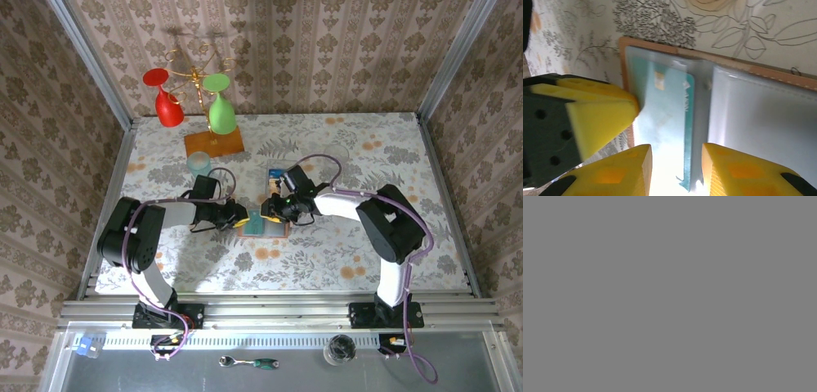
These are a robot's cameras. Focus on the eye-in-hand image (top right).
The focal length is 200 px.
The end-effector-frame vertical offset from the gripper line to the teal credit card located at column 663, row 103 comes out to 0.5 centimetres up.
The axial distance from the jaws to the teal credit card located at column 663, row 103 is 3.6 centimetres.
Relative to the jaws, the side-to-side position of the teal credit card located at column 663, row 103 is 0.8 centimetres to the left.
